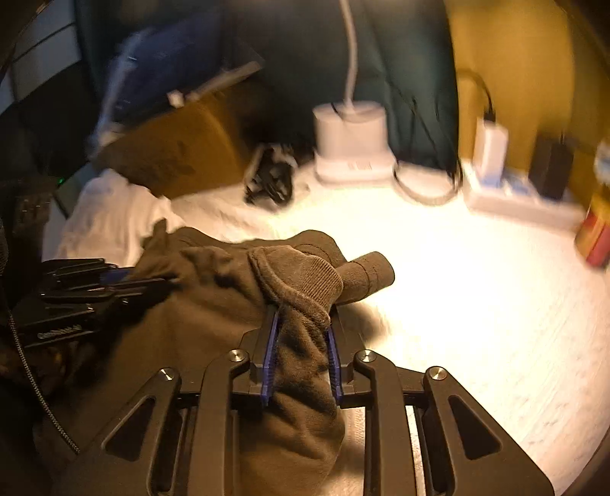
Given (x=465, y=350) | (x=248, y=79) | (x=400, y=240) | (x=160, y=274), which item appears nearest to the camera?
(x=465, y=350)

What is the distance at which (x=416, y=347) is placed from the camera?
4.74 inches

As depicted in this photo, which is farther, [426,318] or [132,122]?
[132,122]

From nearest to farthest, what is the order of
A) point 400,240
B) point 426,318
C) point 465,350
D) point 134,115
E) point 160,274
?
point 465,350 < point 426,318 < point 160,274 < point 400,240 < point 134,115

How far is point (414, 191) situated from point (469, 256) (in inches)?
3.84

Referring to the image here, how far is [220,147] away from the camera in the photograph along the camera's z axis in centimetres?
25.3

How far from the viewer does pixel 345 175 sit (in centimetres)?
24.9

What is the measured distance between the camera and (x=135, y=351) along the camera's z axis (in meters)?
0.126

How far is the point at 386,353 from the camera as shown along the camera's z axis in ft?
0.405

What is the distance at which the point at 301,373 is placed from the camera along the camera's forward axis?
92 mm

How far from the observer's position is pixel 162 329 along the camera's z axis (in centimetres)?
13.6

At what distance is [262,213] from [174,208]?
0.488ft

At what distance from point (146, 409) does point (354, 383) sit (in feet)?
0.229

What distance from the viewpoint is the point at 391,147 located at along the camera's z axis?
0.275 metres

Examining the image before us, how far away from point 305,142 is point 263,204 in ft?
0.444

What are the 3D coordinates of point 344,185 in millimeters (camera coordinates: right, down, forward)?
(47, -70, 251)

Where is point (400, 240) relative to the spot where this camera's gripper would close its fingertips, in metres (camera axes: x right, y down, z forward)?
(0.080, -0.044, 0.053)

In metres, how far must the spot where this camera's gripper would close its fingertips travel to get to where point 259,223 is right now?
0.120

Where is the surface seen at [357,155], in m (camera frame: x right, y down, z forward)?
(0.068, -0.114, 0.265)

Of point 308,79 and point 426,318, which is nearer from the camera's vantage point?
point 426,318

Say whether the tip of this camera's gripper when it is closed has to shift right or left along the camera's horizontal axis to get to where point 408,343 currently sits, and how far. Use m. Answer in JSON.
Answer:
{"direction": "right", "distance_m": 0.063}

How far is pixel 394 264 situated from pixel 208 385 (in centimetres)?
14.9

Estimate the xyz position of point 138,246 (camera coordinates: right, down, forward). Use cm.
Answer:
(-16.9, -0.3, 20.2)

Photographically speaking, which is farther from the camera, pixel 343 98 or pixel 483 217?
pixel 343 98

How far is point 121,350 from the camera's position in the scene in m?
0.125

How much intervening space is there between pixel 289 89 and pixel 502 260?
319mm

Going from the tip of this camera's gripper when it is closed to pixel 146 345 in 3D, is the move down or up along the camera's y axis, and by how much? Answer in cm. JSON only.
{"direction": "down", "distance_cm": 3.0}
